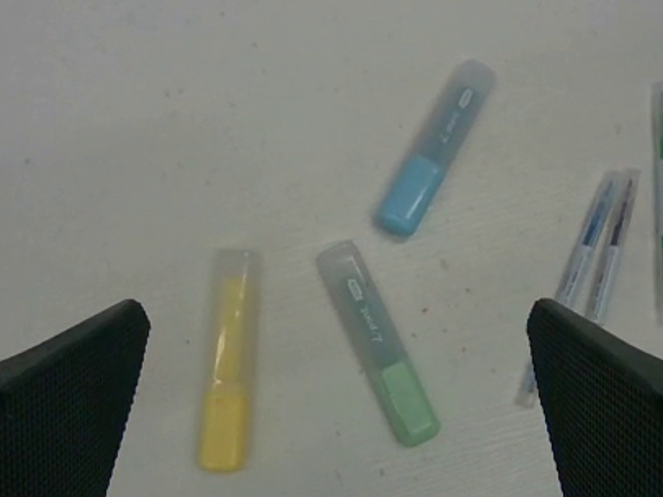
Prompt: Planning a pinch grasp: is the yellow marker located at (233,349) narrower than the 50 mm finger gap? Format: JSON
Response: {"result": true}

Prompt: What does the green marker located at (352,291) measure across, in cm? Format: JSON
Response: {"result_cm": 2.3}

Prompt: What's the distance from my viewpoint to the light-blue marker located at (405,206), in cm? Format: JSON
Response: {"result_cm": 35.8}

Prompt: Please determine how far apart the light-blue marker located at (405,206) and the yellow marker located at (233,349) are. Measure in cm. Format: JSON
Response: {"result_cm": 12.2}

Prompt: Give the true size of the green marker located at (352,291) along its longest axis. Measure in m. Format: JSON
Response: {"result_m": 0.118}

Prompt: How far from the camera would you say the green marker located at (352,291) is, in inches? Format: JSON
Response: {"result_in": 14.1}

